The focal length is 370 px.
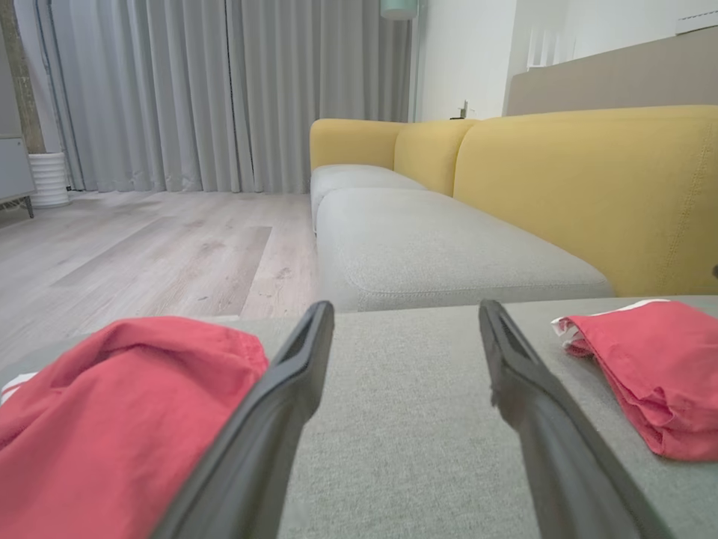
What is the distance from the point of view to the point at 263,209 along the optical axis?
2893mm

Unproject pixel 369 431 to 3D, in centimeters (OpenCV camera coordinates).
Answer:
(0.7, 11.3, 25.1)

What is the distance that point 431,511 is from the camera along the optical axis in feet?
0.636

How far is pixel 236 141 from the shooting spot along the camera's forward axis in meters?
3.516

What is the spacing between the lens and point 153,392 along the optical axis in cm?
22.3

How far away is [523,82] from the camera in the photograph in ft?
5.392

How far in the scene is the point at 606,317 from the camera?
0.307 metres

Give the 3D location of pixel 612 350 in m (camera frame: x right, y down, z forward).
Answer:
(0.205, 0.065, 0.267)

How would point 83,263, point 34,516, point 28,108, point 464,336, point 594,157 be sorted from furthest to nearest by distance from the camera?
point 28,108 → point 83,263 → point 594,157 → point 464,336 → point 34,516

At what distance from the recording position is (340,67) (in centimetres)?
341.8

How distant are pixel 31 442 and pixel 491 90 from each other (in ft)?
7.191

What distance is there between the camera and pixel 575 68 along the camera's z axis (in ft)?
4.220

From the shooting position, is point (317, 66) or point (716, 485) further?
point (317, 66)

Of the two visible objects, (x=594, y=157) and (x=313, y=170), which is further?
(x=313, y=170)

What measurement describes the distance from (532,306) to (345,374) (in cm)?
26.7

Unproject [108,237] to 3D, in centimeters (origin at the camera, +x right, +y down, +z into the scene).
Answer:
(-132.5, -16.6, 209.0)

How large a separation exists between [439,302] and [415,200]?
75.0 cm

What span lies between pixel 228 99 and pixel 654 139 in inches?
135.94

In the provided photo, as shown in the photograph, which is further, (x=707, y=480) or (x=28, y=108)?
(x=28, y=108)

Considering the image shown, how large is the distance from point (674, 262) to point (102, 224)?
2.764 metres

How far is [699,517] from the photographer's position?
6.87 inches

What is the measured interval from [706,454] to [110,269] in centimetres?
194.3

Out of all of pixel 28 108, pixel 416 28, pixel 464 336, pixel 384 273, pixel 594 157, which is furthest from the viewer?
pixel 416 28
